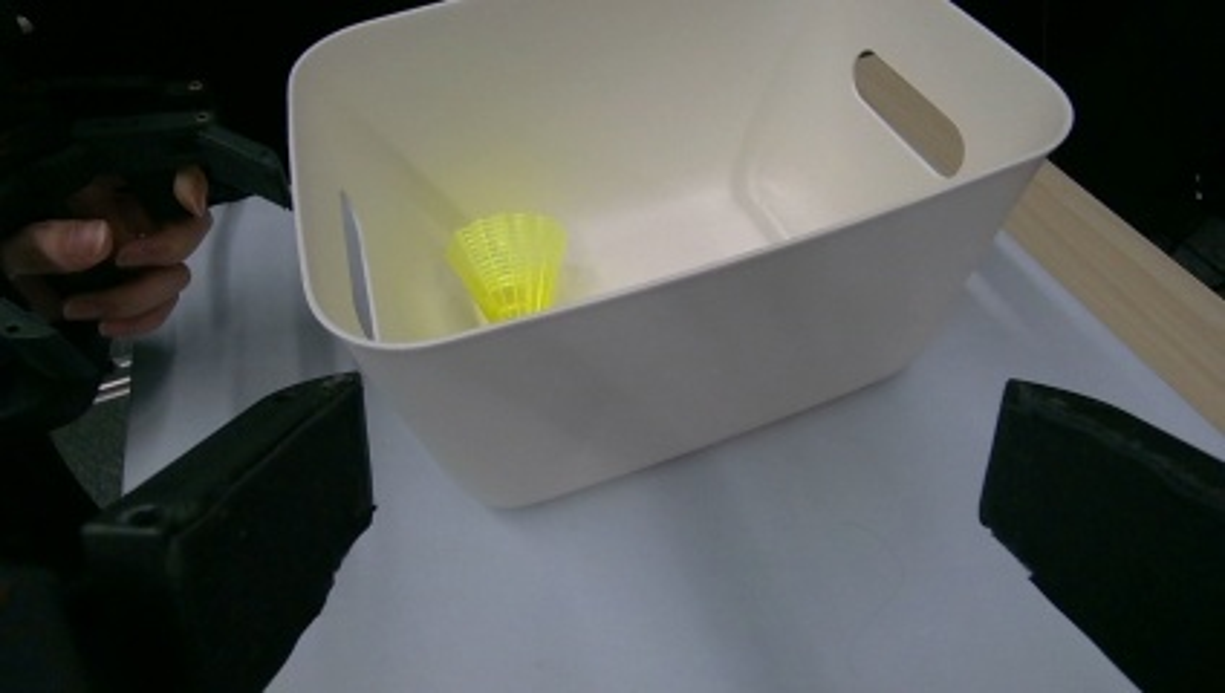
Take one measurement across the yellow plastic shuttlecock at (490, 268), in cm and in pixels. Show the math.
Actual size: about 5.6 cm
Edges: (452, 268), (561, 268)
Size in pixels = 561 - 452 = 109 px
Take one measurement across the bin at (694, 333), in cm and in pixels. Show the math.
Actual size: about 24.0 cm
Edges: (301, 254), (980, 254)
Size in pixels = 980 - 301 = 679 px
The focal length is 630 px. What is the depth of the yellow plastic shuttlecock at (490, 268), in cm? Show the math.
Distance = focal length * actual size / size in pixels = 630 * 5.6 / 109 = 32.4 cm
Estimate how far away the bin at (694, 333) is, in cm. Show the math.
Distance = focal length * actual size / size in pixels = 630 * 24.0 / 679 = 22.3 cm
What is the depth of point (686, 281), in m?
0.177
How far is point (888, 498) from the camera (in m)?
0.285
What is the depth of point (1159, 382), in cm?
31.1
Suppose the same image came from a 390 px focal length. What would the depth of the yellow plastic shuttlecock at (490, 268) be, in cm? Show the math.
Distance = focal length * actual size / size in pixels = 390 * 5.6 / 109 = 20.0 cm
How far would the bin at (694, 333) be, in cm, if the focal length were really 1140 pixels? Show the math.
Distance = focal length * actual size / size in pixels = 1140 * 24.0 / 679 = 40.3 cm
